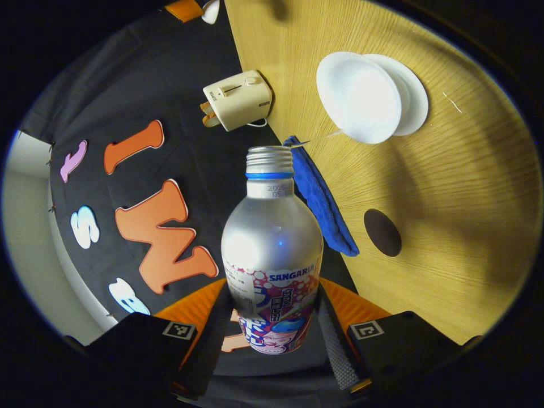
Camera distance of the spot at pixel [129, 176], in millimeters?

510 millimeters

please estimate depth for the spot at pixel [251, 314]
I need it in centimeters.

10 centimeters

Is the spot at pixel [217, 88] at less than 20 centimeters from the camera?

no

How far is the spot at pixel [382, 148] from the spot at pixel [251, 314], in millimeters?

218 millimeters

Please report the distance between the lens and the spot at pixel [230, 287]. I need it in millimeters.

105 millimeters

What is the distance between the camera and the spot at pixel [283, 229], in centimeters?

9 centimeters

